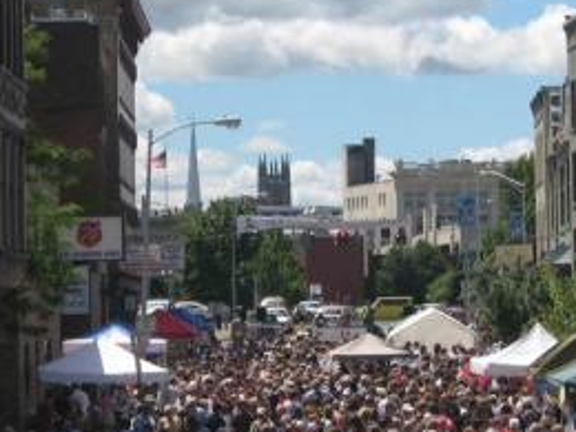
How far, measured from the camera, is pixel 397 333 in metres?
58.7

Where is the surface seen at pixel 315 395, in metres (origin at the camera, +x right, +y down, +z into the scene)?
(0.49, 3.17, 42.00)

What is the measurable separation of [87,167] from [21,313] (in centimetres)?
3250

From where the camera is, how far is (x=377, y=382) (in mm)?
48969

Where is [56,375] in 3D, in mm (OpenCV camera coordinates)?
(-3650, 2514, 37656)

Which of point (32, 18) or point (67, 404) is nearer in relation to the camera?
point (67, 404)

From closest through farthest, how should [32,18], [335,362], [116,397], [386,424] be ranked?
[386,424] → [116,397] → [335,362] → [32,18]

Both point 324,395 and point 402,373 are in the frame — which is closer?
point 324,395

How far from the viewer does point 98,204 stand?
7676 centimetres

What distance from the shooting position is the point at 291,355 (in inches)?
2827

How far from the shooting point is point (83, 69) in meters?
77.2

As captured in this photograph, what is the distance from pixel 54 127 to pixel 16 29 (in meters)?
33.7

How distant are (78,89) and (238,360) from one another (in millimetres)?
10659

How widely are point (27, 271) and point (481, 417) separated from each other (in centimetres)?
1344

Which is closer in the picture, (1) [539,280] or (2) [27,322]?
(2) [27,322]

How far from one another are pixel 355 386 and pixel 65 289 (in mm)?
8276

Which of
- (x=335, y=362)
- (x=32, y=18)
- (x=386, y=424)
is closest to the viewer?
(x=386, y=424)

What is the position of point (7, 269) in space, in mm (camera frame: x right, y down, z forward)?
(-4864, 919, 41398)

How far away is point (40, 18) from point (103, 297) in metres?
10.5

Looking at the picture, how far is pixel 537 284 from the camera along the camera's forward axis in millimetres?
67587

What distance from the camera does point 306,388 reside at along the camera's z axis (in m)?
45.5

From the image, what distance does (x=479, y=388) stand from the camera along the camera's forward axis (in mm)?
46361

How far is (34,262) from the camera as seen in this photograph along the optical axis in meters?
46.7
